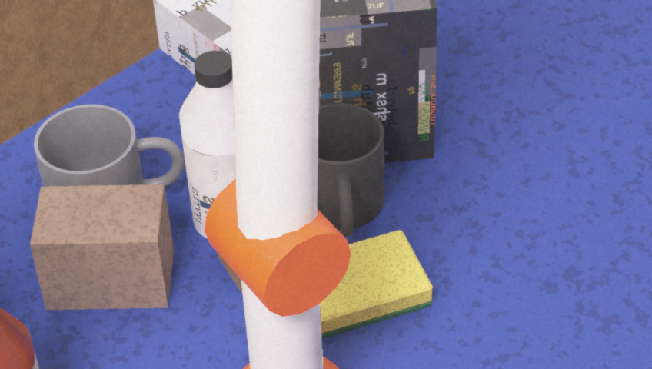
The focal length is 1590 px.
The spot at (213, 161) appears at a camera distance of 4.1 ft.
Measured from the camera, the closer of the spot at (585, 1) and the box at (383, 68) is the box at (383, 68).
In camera coordinates, the spot at (173, 144) has a depth of 4.3 ft.
